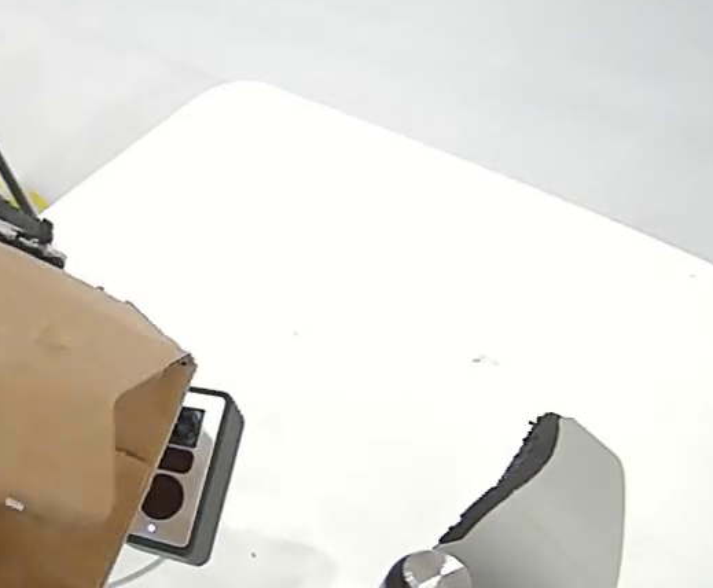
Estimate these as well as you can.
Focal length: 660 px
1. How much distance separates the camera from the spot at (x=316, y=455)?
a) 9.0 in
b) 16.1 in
b
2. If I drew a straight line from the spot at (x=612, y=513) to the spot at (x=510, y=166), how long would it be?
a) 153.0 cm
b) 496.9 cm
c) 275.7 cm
a
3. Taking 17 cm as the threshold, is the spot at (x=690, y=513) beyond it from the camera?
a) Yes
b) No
a
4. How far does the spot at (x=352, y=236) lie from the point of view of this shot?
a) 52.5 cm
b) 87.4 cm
a
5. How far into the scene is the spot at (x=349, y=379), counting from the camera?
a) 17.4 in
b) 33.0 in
a
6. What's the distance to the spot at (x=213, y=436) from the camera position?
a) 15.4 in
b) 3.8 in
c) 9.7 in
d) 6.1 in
c
